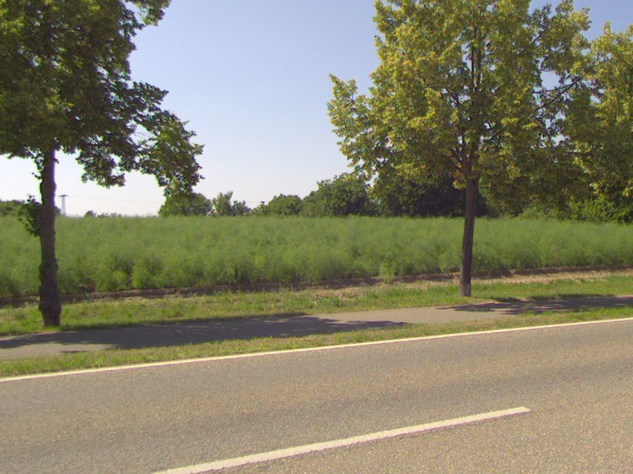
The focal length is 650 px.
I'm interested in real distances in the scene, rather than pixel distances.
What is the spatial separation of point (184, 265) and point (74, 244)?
514 centimetres

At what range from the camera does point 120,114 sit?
11.6 meters

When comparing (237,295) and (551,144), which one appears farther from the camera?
(237,295)

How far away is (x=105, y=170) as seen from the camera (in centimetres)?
1413

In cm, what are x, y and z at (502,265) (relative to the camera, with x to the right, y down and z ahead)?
(731, 107, 2535)

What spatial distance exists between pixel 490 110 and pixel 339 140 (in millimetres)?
3525

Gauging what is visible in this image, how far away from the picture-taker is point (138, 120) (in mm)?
12271

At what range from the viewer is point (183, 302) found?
1770 cm

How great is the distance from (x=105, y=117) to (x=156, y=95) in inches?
49.4

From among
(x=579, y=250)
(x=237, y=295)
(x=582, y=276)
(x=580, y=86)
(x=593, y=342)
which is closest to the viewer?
(x=593, y=342)

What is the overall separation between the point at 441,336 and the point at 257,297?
1085 cm

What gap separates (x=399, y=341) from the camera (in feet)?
26.6

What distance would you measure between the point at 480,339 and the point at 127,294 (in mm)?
13436

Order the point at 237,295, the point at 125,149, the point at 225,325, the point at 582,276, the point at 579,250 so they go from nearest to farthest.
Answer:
1. the point at 225,325
2. the point at 125,149
3. the point at 237,295
4. the point at 582,276
5. the point at 579,250

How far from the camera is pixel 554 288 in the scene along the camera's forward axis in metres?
19.1

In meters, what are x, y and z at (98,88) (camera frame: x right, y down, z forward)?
(-4.20, -2.74, 12.54)

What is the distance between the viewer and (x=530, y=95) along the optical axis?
16008mm

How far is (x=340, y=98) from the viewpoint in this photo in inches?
633

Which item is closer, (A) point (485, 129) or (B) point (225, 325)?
(B) point (225, 325)

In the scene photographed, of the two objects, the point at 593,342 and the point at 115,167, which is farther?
the point at 115,167

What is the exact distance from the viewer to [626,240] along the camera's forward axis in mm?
28293

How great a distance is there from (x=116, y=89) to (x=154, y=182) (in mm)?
2752

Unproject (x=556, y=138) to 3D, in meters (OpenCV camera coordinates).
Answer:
(5.44, -2.15, 14.61)
